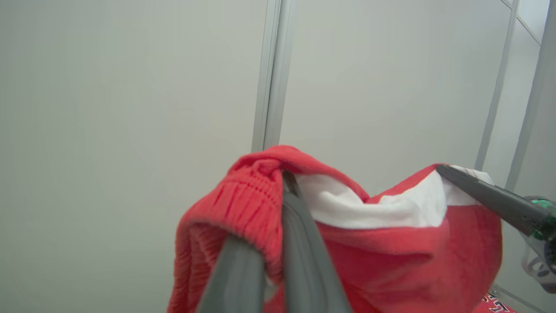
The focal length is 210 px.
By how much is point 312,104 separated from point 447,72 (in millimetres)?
541

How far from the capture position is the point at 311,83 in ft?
1.684

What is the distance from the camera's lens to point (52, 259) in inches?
14.70

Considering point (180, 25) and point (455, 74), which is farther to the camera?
point (455, 74)

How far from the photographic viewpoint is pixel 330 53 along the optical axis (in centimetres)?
51.6

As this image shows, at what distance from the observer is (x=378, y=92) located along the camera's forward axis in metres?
0.599

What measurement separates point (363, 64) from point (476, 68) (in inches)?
22.47

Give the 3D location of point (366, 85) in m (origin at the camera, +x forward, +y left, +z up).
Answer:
(0.579, -0.247, 0.177)

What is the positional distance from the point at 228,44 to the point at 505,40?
3.641 feet

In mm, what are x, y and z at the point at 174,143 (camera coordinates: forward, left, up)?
(421, 204, 14)

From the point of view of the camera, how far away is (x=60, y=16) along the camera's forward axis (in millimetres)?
313

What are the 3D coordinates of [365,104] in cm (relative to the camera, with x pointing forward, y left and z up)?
(59.1, -24.8, 12.9)

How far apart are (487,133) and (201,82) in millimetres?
1084

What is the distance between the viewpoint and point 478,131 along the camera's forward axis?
32.49 inches

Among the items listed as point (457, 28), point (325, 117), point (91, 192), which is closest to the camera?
point (91, 192)

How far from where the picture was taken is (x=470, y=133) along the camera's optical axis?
0.812m

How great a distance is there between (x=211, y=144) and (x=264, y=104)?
0.147 meters

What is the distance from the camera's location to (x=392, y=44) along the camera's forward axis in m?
0.581

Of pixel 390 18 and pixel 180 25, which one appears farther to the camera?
pixel 390 18

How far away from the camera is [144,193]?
417 millimetres

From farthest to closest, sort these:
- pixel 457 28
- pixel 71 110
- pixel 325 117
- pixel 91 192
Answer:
1. pixel 457 28
2. pixel 325 117
3. pixel 91 192
4. pixel 71 110

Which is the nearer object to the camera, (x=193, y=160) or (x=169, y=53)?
(x=169, y=53)

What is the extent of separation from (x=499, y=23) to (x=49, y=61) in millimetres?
1352
